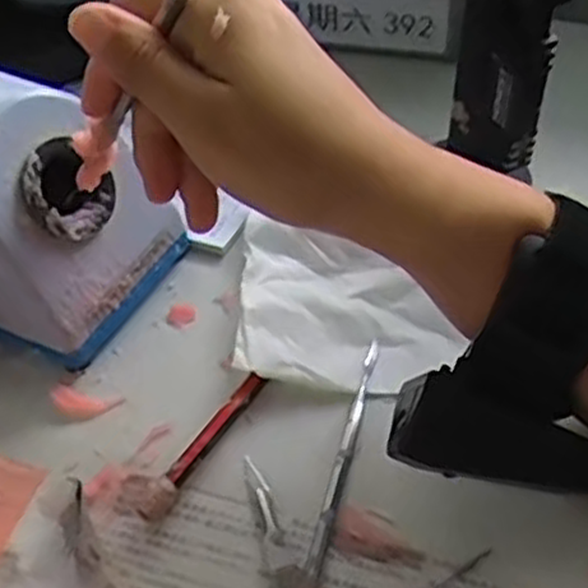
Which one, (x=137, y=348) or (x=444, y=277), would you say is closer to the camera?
(x=444, y=277)

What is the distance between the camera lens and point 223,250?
0.41 metres

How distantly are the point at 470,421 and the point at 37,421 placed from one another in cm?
17.2

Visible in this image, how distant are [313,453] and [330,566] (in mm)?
49

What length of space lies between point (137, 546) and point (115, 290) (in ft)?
0.36

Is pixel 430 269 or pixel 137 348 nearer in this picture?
pixel 430 269

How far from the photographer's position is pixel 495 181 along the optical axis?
28.2 centimetres

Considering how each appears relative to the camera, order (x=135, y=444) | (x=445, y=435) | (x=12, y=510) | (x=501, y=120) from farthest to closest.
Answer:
(x=501, y=120)
(x=135, y=444)
(x=445, y=435)
(x=12, y=510)

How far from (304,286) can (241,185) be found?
12.0cm

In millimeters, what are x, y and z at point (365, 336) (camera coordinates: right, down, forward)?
(31, 18, 368)

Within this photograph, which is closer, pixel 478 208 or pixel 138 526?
pixel 478 208

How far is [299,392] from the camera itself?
0.35 meters

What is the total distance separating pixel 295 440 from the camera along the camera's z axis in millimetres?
336

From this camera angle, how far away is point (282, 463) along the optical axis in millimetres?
329

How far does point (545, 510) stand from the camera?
1.021ft

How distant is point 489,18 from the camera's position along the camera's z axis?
349mm

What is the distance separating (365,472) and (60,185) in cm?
16.6

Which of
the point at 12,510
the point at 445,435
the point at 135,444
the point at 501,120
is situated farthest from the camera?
the point at 501,120

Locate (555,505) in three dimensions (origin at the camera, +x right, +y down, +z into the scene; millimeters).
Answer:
(97, 79, 311)

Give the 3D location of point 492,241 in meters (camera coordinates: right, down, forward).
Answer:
(0.066, -0.017, 0.278)

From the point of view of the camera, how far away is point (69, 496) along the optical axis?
26.0 cm

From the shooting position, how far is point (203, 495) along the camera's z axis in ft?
1.05

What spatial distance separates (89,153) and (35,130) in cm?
2.8
